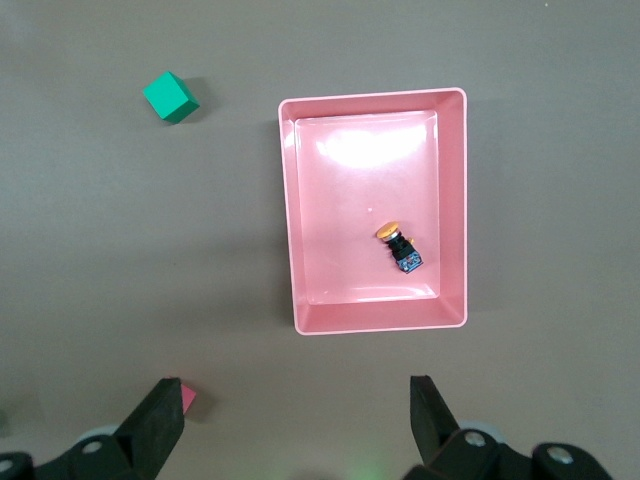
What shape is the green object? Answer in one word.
Cube
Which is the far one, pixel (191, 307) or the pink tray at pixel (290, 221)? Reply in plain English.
Of the two, pixel (191, 307) and the pink tray at pixel (290, 221), the farther is pixel (191, 307).
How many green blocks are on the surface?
There is one green block.
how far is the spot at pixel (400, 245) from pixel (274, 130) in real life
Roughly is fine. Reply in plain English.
Measured point to point, pixel (274, 130) and the spot at pixel (400, 245) are 26 cm apart.
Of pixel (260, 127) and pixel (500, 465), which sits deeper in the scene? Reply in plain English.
Comparing pixel (260, 127) with pixel (500, 465), the object at greater depth is pixel (260, 127).
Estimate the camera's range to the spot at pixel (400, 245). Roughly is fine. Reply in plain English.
The spot at pixel (400, 245) is at a depth of 60 cm.
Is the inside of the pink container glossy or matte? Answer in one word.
Glossy
